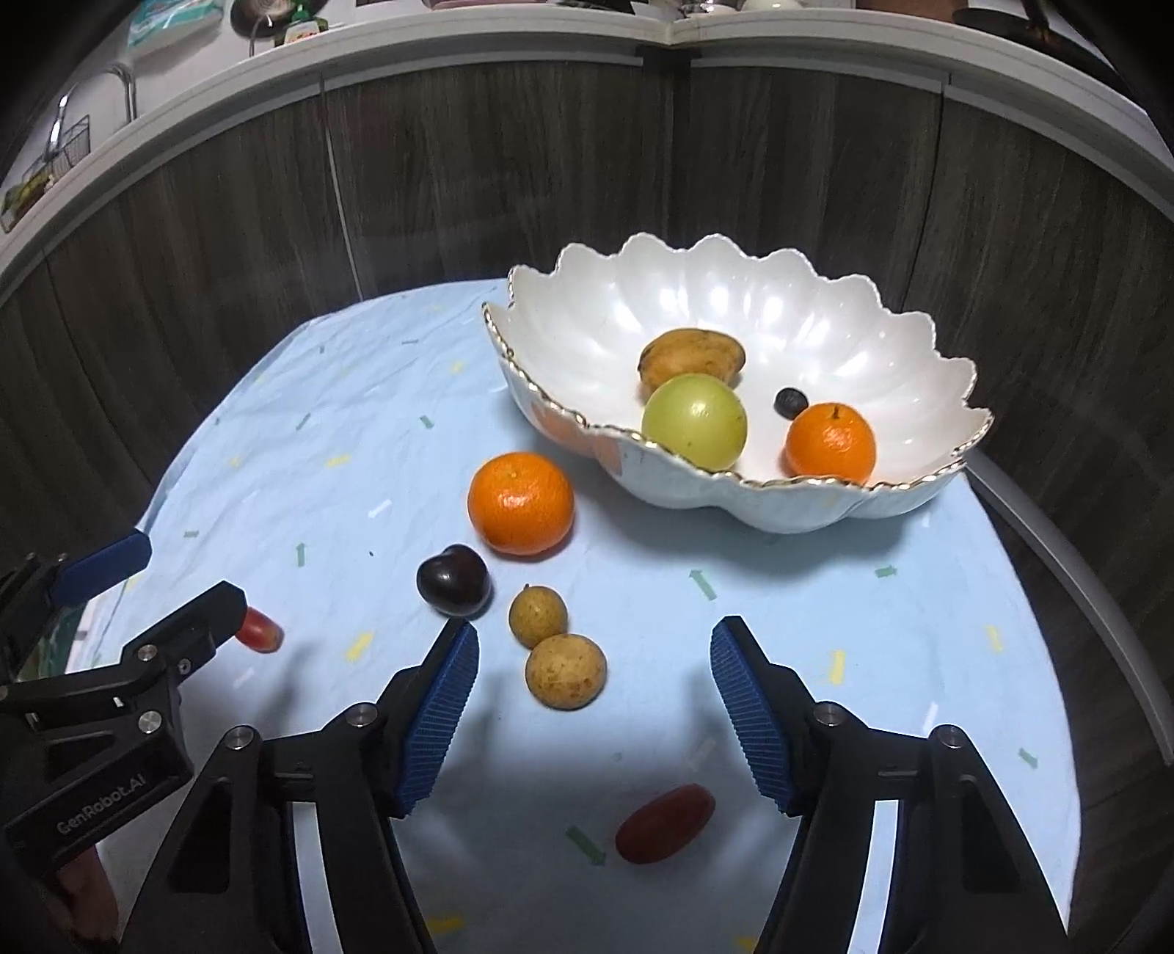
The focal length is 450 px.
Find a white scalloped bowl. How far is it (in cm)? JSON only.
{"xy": [734, 500], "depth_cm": 15.1}
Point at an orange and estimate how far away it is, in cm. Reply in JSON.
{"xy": [521, 503], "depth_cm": 17.6}
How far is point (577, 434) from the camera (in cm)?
16.7
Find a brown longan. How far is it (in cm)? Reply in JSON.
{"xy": [565, 671], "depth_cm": 13.8}
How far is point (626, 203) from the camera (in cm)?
52.9
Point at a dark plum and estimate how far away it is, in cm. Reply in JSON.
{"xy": [453, 579], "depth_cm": 16.3}
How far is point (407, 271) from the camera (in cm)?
45.9
